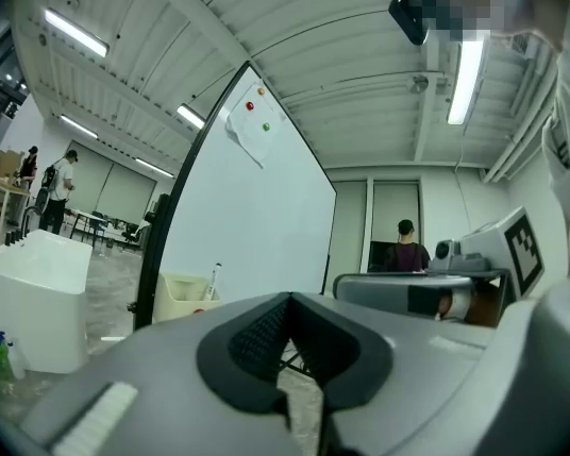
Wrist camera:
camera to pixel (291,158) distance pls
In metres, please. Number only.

0.663

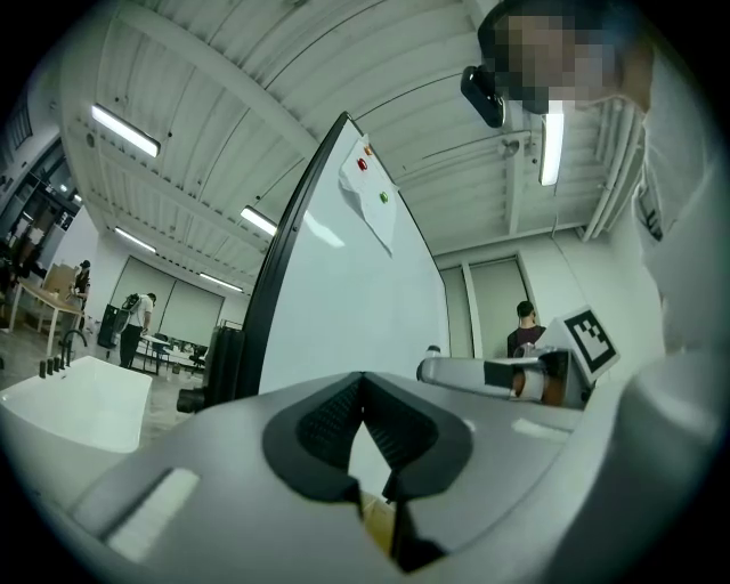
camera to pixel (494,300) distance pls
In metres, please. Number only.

1.852

